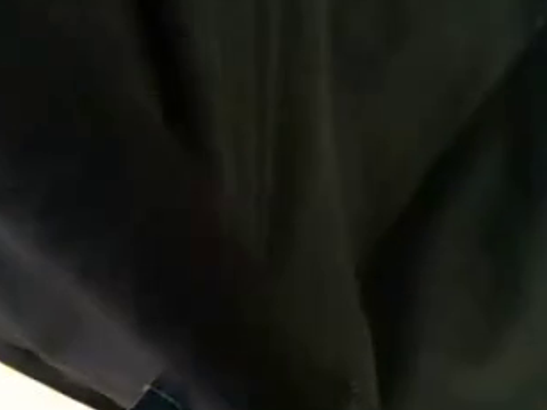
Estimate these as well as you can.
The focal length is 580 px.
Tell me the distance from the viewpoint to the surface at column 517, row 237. 18.5 centimetres.
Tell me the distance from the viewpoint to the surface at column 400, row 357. 19.5 centimetres.
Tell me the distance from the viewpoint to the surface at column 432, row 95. 17.3 centimetres.
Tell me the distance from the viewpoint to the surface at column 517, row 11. 16.7 centimetres.
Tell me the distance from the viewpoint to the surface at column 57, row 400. 23.4 centimetres.
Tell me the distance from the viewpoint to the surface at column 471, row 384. 19.8 centimetres.
